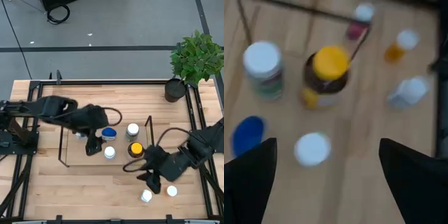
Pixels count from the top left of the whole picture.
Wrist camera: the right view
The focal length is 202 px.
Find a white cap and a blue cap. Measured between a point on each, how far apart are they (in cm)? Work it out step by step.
White cap: pixel (312, 149), depth ≈ 28.3 cm
Blue cap: pixel (248, 136), depth ≈ 27.6 cm
Difference in the image plane ≈ 9.0 cm
Depth difference = 28.3 − 27.6 = 0.7 cm
Total distance = √(difference in the image plane² + depth difference²) = √(9.0² + 0.7²) = 9.0 cm
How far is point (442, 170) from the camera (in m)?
0.07
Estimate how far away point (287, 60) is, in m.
0.41
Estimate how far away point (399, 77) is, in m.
0.49
